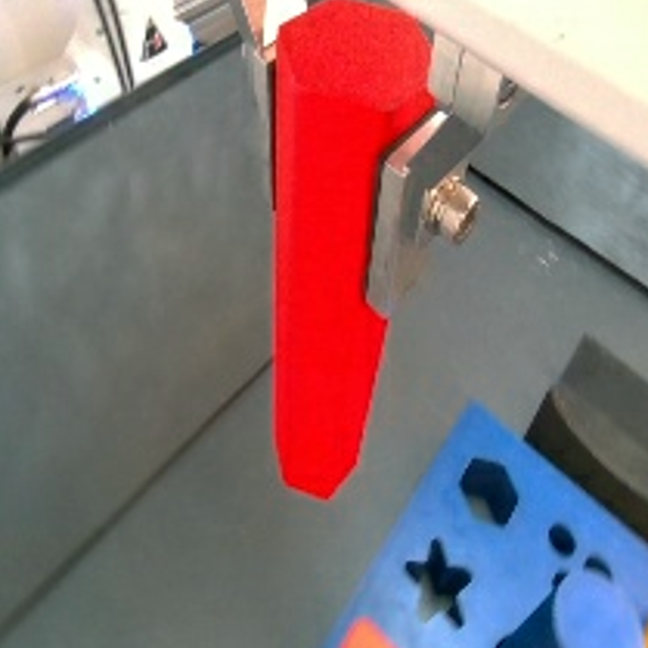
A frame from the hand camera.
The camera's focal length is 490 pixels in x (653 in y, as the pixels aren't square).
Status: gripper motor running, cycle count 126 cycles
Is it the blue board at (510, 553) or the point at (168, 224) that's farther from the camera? the point at (168, 224)
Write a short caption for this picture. A gripper holds a red prism above a grey surface near a blue shape-sorting board.
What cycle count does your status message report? The status message reports 126 cycles.
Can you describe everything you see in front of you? A red prism-shaped piece is held upright between metal gripper fingers. Below it, on a dark grey surface, is a blue board with cut-out holes, including a hexagon and a star, and a blue cylindrical piece. A dark block sits beside the board, and some cables and bright equipment show at the upper left.
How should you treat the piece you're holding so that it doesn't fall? Keep a firm, steady grip on it.
